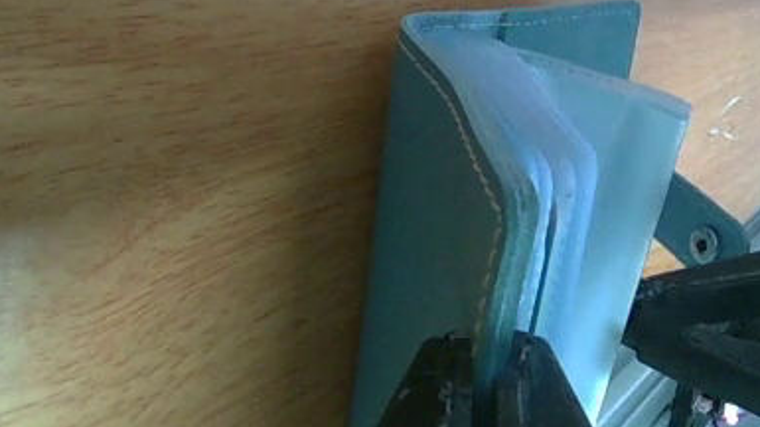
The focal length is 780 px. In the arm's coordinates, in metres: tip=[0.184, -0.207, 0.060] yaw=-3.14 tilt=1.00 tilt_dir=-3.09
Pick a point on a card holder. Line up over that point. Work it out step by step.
Card holder: at (522, 139)
Going straight down, the gripper lands at: (204, 244)
Error right in the image ≈ 0.019 m
Error up in the image ≈ 0.023 m
Image right, in the arm's axes = (cos(yaw), sin(yaw)) = (cos(-3.14), sin(-3.14)) = (-1.000, -0.002)
Image up, in the arm's axes = (-sin(yaw), cos(yaw)) = (0.002, -1.000)
Move = error right × image right + error up × image up = 0.019 × (-1.000, -0.002) + 0.023 × (0.002, -1.000) = (-0.019, -0.023) m
Target = tip + move = (0.184, -0.207) + (-0.019, -0.023) = (0.165, -0.230) m
Distance to move = √((-0.019)² + (-0.023)²) = 0.030 m
Lined up already (within 0.02 m)? 0.030 ≥ 0.02, so no
